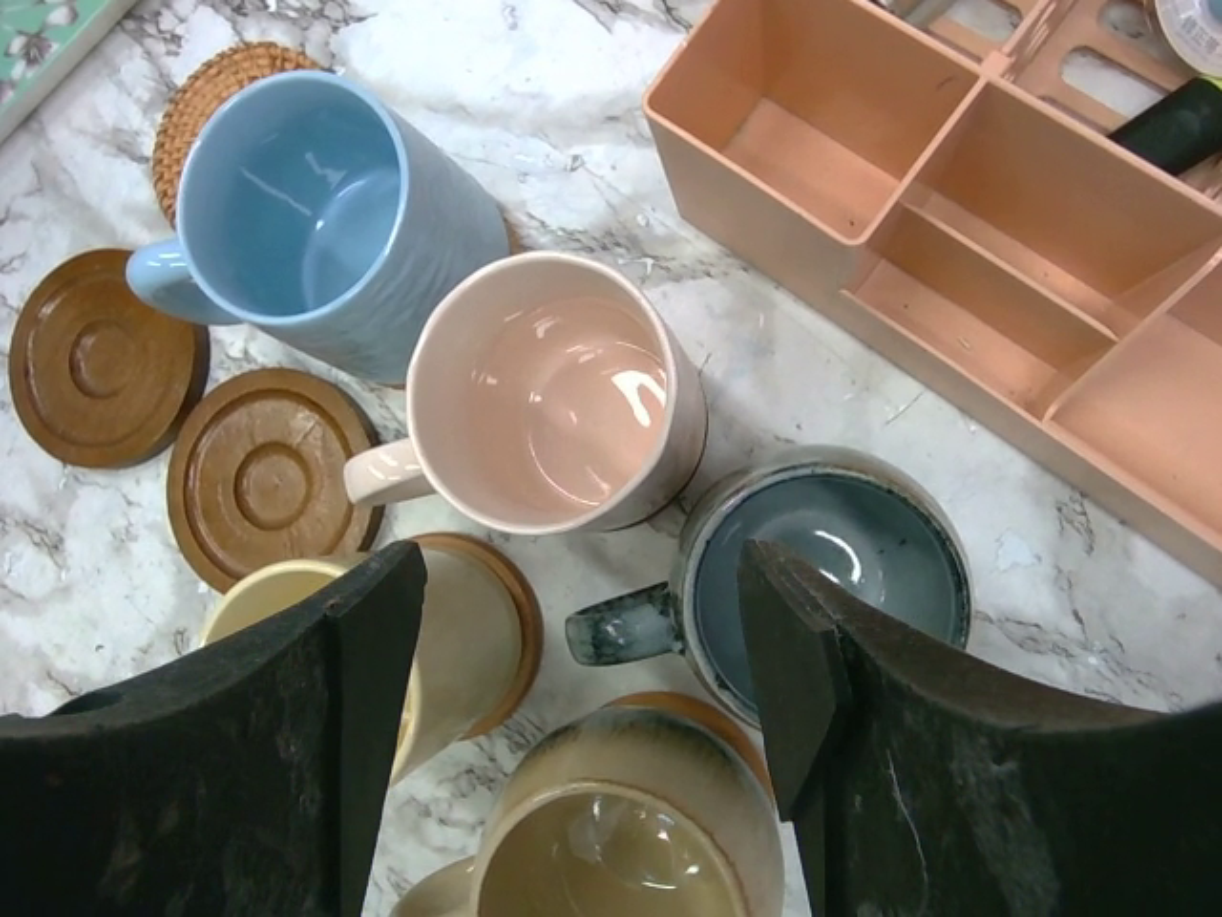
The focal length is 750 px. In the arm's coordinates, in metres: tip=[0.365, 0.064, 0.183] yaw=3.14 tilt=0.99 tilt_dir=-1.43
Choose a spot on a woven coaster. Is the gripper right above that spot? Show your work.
Woven coaster: at (243, 65)
Spot straight below the gripper: (676, 543)
Offset right in the picture ≈ -0.208 m
Offset up in the picture ≈ 0.234 m
Picture right, in the arm's axes = (cos(yaw), sin(yaw)) = (cos(3.14), sin(3.14)) = (-1.000, 0.002)
Picture up, in the arm's axes = (-sin(yaw), cos(yaw)) = (-0.002, -1.000)
Move = offset right * picture right + offset up * picture up = -0.208 * (-1.000, 0.002) + 0.234 * (-0.002, -1.000) = (0.208, -0.234) m
Goal = tip + move = (0.365, 0.064) + (0.208, -0.234) = (0.573, -0.170) m
Length of the move = sqrt(0.208^2 + (-0.234)^2) = 0.313 m
Lined up (within 0.02 m)? 0.313 >= 0.02, so no
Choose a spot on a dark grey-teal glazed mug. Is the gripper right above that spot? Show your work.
Dark grey-teal glazed mug: at (846, 511)
Spot straight below the gripper: (676, 543)
Offset right in the picture ≈ 0.067 m
Offset up in the picture ≈ 0.012 m
Picture right, in the arm's axes = (cos(yaw), sin(yaw)) = (cos(3.14), sin(3.14)) = (-1.000, 0.002)
Picture up, in the arm's axes = (-sin(yaw), cos(yaw)) = (-0.002, -1.000)
Move = offset right * picture right + offset up * picture up = 0.067 * (-1.000, 0.002) + 0.012 * (-0.002, -1.000) = (-0.067, -0.012) m
Goal = tip + move = (0.365, 0.064) + (-0.067, -0.012) = (0.298, 0.052) m
Length of the move = sqrt((-0.067)^2 + (-0.012)^2) = 0.068 m
Lined up (within 0.02 m)? 0.068 >= 0.02, so no
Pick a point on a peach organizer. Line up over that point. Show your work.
Peach organizer: at (923, 218)
Spot straight below the gripper: (676, 543)
Offset right in the picture ≈ 0.090 m
Offset up in the picture ≈ 0.105 m
Picture right, in the arm's axes = (cos(yaw), sin(yaw)) = (cos(3.14), sin(3.14)) = (-1.000, 0.002)
Picture up, in the arm's axes = (-sin(yaw), cos(yaw)) = (-0.002, -1.000)
Move = offset right * picture right + offset up * picture up = 0.090 * (-1.000, 0.002) + 0.105 * (-0.002, -1.000) = (-0.090, -0.105) m
Goal = tip + move = (0.365, 0.064) + (-0.090, -0.105) = (0.275, -0.041) m
Length of the move = sqrt((-0.090)^2 + (-0.105)^2) = 0.138 m
Lined up before moving (within 0.02 m)? 0.138 >= 0.02, so no
